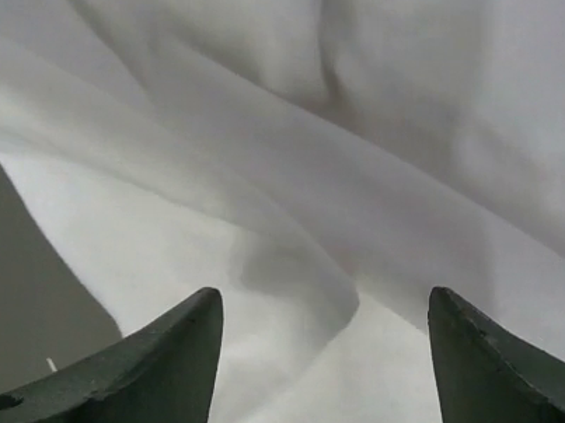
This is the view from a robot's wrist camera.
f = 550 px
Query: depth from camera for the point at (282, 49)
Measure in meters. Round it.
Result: around 0.17 m
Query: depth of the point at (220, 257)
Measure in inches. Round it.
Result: around 7 in
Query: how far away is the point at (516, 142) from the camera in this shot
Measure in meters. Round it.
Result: around 0.17 m
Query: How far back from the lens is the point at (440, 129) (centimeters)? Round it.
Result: around 17 cm
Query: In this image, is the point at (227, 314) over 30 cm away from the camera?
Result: nope
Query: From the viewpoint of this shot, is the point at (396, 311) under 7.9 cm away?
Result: nope
